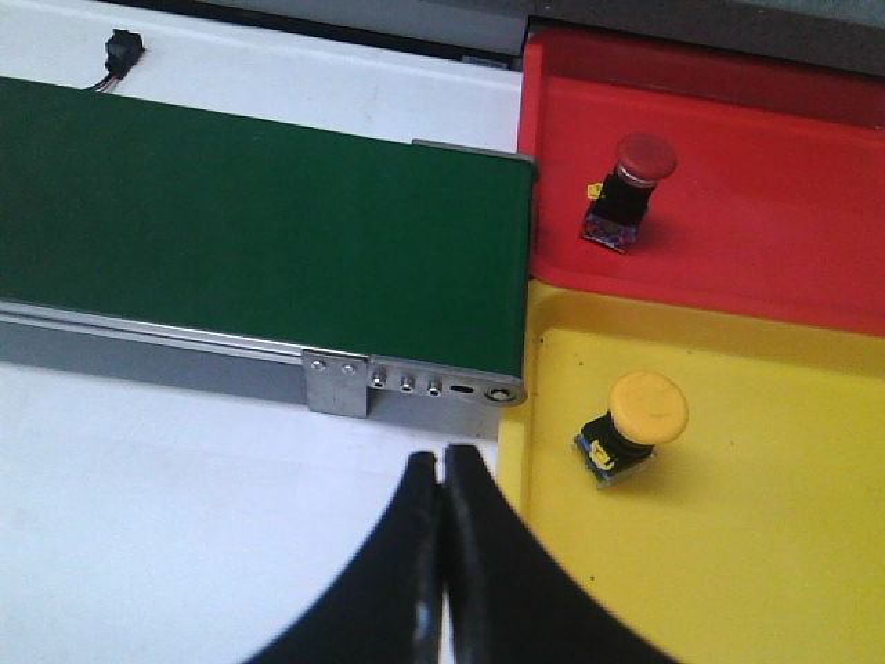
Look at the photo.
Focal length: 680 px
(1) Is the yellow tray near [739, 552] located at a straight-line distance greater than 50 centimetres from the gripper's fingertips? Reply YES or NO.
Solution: NO
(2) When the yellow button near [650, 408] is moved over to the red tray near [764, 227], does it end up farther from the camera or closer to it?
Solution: Farther
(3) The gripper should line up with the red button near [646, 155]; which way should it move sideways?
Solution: Right
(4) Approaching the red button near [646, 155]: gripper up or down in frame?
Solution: Up
